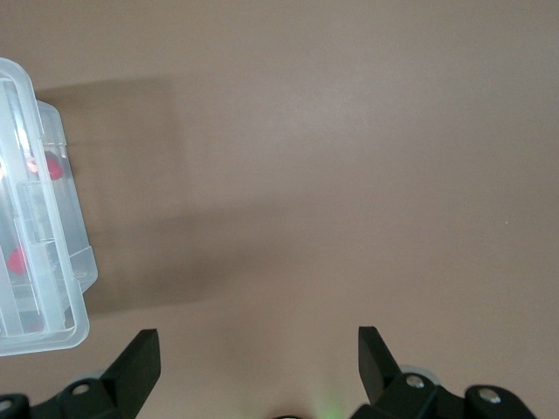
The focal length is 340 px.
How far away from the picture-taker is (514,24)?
1.879 ft

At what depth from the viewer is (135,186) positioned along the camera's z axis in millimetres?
621

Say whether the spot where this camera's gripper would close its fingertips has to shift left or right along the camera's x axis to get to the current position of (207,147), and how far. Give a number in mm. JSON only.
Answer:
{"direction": "left", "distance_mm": 123}

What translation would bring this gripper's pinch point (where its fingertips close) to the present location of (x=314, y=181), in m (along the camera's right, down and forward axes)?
(0.070, -0.114, 0.457)

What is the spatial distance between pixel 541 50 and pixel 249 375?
2.667 feet

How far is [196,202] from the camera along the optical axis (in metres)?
0.627

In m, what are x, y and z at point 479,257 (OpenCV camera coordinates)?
(0.381, 0.089, 0.647)

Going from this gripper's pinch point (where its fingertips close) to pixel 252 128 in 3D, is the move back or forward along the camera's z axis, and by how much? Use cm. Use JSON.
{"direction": "forward", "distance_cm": 44.0}

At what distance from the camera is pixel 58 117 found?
58.9cm

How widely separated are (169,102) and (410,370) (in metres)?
0.676

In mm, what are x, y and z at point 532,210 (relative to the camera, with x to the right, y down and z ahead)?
(473, 0, 631)

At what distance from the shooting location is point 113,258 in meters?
0.646

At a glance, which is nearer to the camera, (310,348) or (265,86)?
(265,86)

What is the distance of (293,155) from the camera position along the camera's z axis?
61.2 cm

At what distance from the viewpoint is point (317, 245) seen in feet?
2.108

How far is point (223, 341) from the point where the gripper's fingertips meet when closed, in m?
0.563

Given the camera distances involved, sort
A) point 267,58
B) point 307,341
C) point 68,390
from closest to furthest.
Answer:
1. point 68,390
2. point 267,58
3. point 307,341

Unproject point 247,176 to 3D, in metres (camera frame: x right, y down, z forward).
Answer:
(-0.062, -0.062, 0.619)

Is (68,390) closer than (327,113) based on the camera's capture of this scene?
Yes

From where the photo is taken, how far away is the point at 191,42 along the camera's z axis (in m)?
0.577

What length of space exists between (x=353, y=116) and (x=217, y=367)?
55.8cm

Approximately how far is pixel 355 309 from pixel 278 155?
33.5 cm

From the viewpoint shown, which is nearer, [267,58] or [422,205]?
[267,58]

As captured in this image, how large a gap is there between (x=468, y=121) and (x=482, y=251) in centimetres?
24.8

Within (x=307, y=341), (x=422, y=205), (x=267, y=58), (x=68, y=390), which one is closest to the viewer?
(x=68, y=390)

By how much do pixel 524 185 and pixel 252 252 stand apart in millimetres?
522

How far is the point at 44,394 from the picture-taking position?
697 mm
